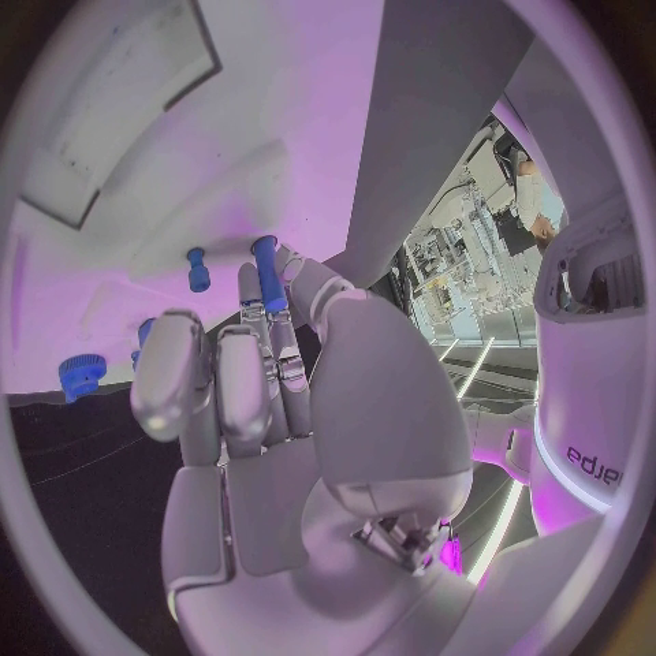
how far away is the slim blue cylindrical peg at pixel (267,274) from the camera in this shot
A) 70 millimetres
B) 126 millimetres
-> B
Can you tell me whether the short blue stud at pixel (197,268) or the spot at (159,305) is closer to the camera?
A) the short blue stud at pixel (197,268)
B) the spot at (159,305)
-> A
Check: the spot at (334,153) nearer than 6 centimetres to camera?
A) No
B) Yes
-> A
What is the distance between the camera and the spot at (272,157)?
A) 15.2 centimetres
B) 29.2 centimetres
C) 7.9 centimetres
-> C
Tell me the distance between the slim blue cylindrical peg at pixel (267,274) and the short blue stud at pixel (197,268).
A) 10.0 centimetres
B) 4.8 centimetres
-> B
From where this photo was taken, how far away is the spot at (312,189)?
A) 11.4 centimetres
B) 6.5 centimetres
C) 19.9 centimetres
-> A
